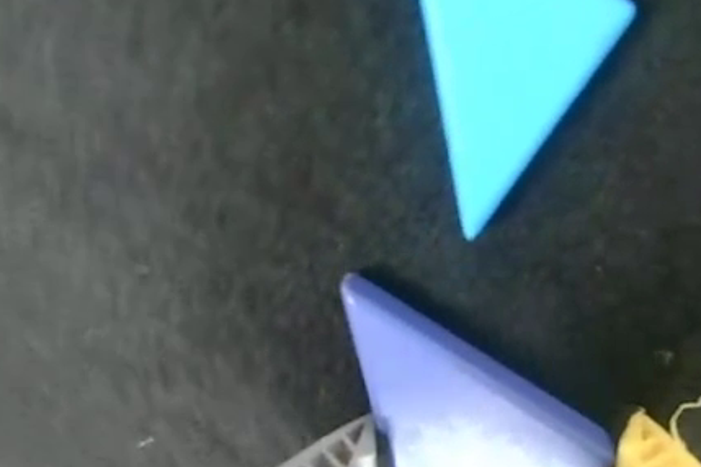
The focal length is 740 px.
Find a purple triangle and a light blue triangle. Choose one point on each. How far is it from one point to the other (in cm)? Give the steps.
Purple triangle: at (474, 461), depth ≈ 10.9 cm
Light blue triangle: at (507, 53), depth ≈ 9.4 cm
Difference in the image plane ≈ 5.5 cm
Depth difference = 10.9 - 9.4 = 1.5 cm
Total distance = sqrt(difference in the image plane^2 + depth difference^2) = sqrt(5.5^2 + 1.5^2) = 5.7 cm
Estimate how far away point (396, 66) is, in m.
0.10
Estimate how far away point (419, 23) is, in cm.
9.5
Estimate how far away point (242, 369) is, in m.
0.12
